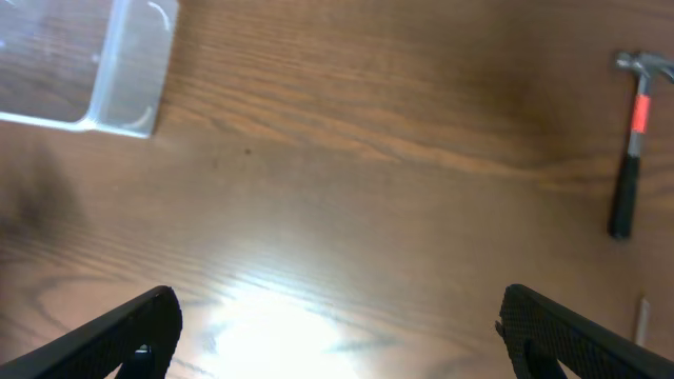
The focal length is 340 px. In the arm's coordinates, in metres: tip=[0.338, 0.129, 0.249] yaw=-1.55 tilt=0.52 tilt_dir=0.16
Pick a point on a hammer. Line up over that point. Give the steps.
Hammer: pixel (645, 63)
Spot straight below the gripper: (354, 243)
Error right in the picture ≈ 0.287 m
Error up in the picture ≈ 0.181 m
Picture right, in the arm's axes = (cos(yaw), sin(yaw)) = (cos(-1.55), sin(-1.55)) = (0.021, -1.000)
Picture up, in the arm's axes = (-sin(yaw), cos(yaw)) = (1.000, 0.021)
Move = error right × picture right + error up × picture up = 0.287 × (0.021, -1.000) + 0.181 × (1.000, 0.021) = (0.187, -0.283) m
Target = tip + move = (0.338, 0.129) + (0.187, -0.283) = (0.525, -0.154) m
Length of the move = √(0.187² + (-0.283)²) = 0.339 m
Lined up already (within 0.02 m)? 0.339 ≥ 0.02, so no
